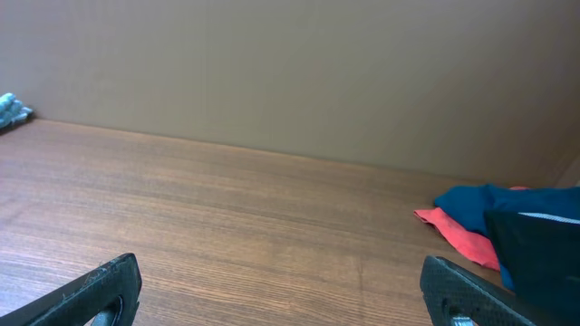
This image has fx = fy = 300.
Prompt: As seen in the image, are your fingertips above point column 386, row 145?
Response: No.

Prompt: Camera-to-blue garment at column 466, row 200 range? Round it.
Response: 45 cm.

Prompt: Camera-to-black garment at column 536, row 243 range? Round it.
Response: 35 cm.

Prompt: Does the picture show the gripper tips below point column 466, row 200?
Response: Yes.

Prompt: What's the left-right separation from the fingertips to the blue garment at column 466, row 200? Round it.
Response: Right by 27 cm.

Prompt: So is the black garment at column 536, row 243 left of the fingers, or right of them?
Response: Right.

